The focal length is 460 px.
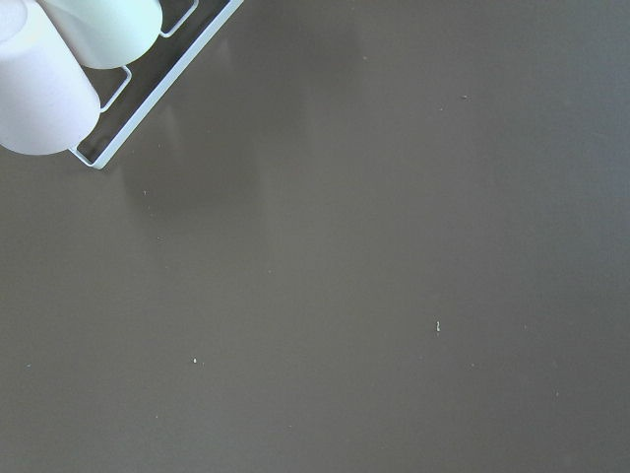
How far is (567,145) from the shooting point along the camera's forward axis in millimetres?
368

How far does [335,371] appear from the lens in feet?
1.235

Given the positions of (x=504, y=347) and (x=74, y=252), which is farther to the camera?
(x=74, y=252)

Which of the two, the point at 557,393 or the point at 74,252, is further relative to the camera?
the point at 74,252

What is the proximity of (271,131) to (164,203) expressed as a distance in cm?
11.0

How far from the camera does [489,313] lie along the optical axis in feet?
1.209

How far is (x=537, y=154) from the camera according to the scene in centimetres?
37.0

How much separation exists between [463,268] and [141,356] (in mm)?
279

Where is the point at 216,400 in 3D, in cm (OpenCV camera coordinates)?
(-8.3, 13.5, 38.3)

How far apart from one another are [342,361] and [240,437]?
106 millimetres

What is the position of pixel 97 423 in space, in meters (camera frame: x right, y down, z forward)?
(-0.186, 0.157, 0.391)

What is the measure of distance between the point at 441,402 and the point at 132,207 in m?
0.306

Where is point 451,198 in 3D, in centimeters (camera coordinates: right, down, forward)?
(11.1, -3.3, 37.4)

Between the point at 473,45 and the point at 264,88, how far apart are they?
177mm

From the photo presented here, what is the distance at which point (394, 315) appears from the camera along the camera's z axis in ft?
1.228

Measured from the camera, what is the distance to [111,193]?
0.398 m

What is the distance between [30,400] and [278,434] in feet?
0.719

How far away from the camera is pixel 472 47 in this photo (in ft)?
1.238

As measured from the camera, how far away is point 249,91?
391mm

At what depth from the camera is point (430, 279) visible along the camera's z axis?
0.373 meters

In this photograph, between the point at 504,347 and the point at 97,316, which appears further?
the point at 97,316
